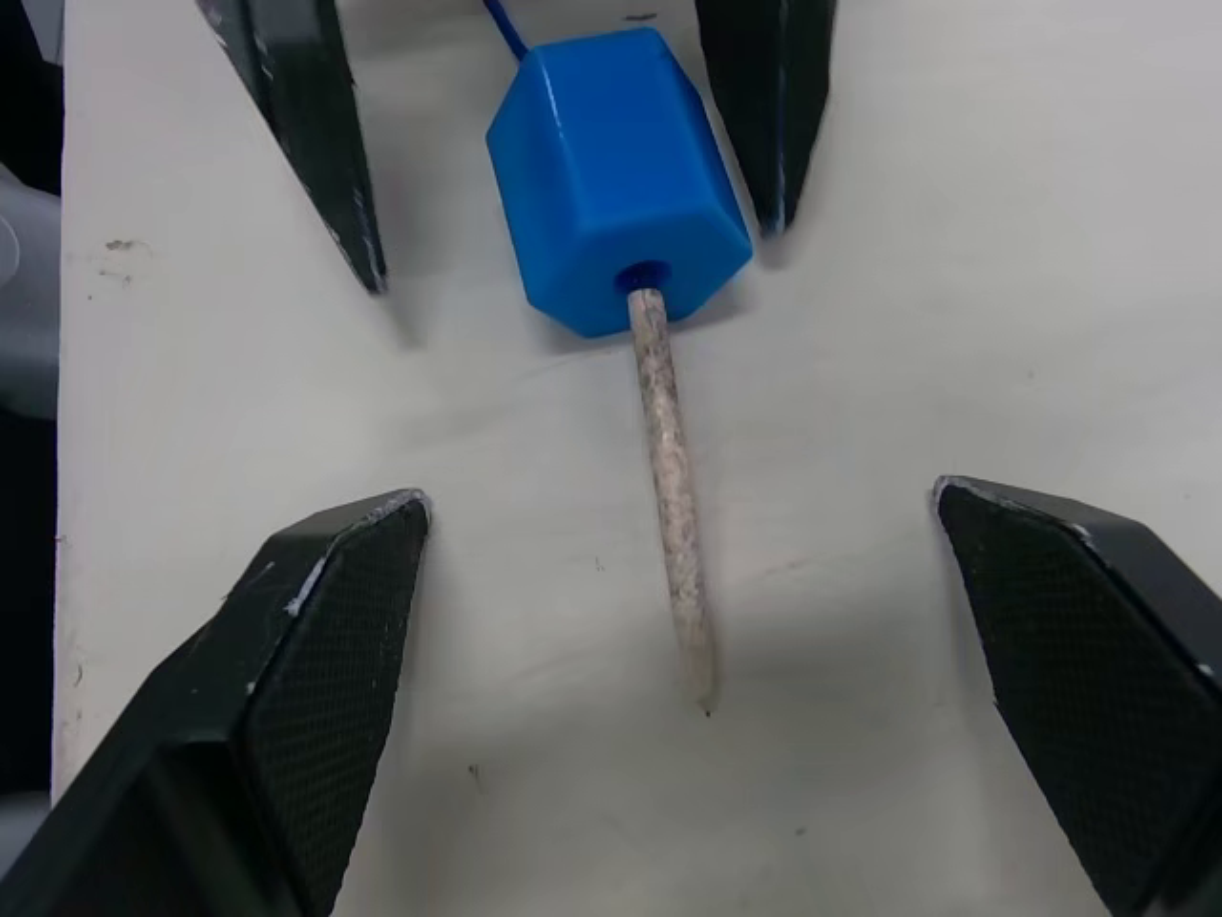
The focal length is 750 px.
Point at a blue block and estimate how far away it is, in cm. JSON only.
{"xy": [613, 180], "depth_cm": 9.2}
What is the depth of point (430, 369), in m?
0.11
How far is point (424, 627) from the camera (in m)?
0.10
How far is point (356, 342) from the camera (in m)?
0.11
